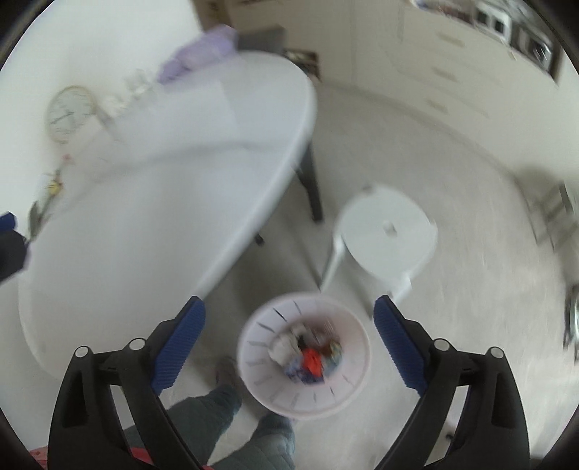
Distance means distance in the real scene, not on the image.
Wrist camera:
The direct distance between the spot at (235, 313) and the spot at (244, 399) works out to 40.9 centimeters.
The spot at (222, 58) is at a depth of 62.6 centimeters.
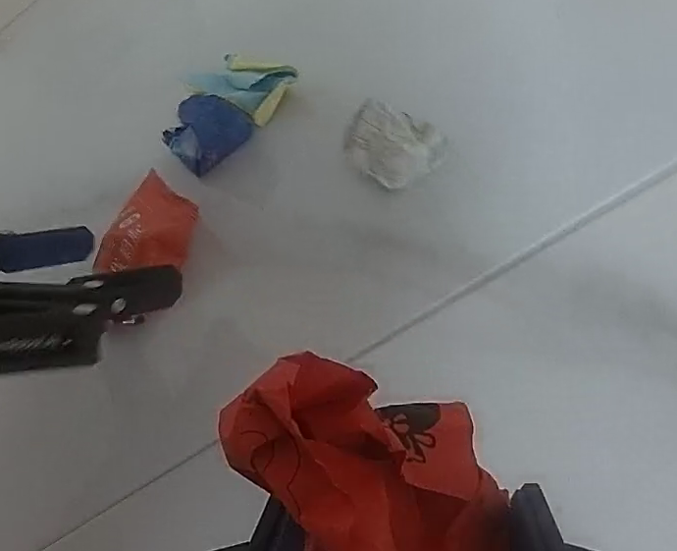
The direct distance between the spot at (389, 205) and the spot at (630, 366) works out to 12.5 centimeters.
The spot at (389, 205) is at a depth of 26.7 centimeters.
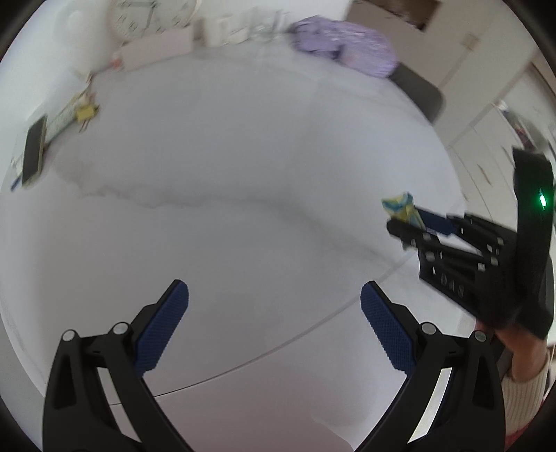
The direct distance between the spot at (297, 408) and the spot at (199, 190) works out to 31.0 centimeters.
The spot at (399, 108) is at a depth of 47.0 centimeters.
